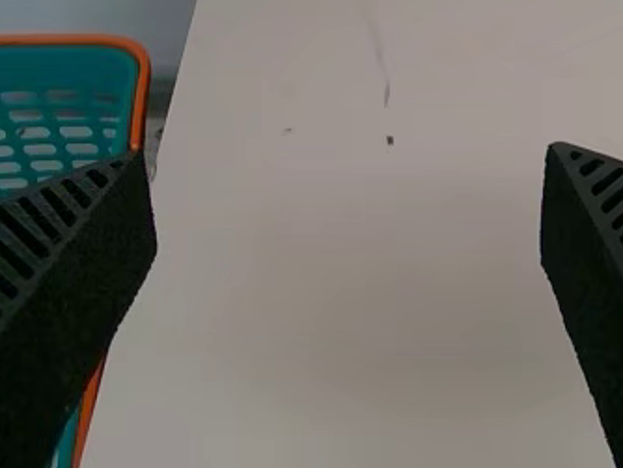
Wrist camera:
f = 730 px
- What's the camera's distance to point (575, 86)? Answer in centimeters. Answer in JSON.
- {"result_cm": 42}
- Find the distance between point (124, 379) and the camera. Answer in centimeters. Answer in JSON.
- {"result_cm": 34}
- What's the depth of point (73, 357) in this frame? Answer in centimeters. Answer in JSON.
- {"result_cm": 11}
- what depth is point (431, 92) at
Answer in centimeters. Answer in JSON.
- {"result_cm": 42}
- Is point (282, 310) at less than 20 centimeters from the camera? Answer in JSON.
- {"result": false}
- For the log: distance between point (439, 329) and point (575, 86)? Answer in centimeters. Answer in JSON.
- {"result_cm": 18}
